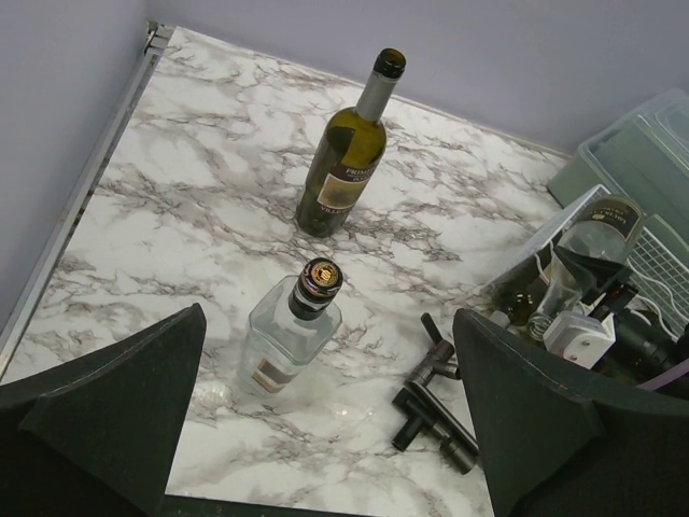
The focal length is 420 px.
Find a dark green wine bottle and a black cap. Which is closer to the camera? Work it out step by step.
Dark green wine bottle: pixel (350, 150), depth ≈ 47.3 cm
Black cap: pixel (391, 61), depth ≈ 39.2 cm
Comparison: 39.2 < 47.3
Answer: black cap
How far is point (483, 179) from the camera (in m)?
0.800
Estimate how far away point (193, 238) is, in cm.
56.7
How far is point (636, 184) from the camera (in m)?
0.714
